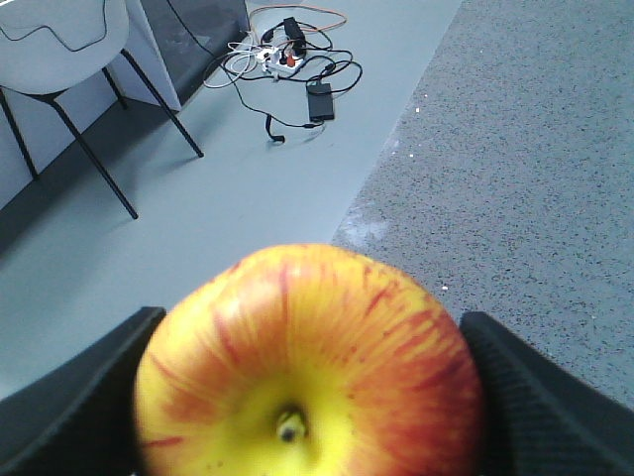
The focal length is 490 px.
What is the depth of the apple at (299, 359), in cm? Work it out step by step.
Actual size ≈ 6.4 cm
Edge pixels: (142, 359), (472, 359)
Size in pixels = 472 − 142 = 330 px
Distance = focal length × actual size / size in pixels = 490 × 6.4 / 330 = 9.5 cm
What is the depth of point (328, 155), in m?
1.836
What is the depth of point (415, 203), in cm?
56.2
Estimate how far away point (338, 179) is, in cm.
175.5
